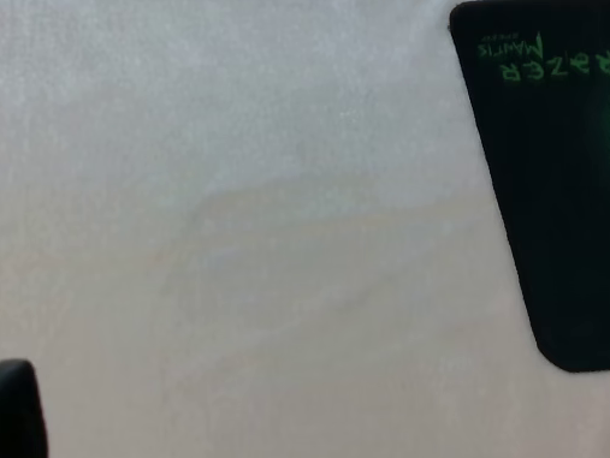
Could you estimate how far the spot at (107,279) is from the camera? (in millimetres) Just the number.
382
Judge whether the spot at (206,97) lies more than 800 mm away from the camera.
No
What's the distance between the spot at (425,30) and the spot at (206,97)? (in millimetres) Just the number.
148
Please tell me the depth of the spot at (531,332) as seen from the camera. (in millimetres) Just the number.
373
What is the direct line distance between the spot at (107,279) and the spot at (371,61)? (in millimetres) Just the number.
209
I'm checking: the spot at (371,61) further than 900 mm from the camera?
No
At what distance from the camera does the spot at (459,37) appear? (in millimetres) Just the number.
468
